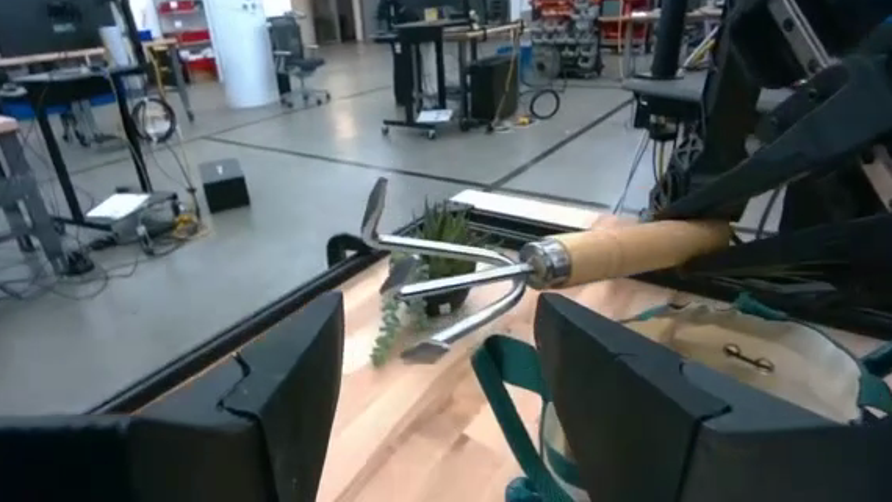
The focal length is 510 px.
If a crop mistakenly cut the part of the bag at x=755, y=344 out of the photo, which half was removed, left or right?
right

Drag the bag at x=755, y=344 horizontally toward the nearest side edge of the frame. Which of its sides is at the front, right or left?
right

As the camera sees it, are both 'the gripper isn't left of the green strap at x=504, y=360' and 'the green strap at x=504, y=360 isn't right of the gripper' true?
no

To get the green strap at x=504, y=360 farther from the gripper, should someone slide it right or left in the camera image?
right

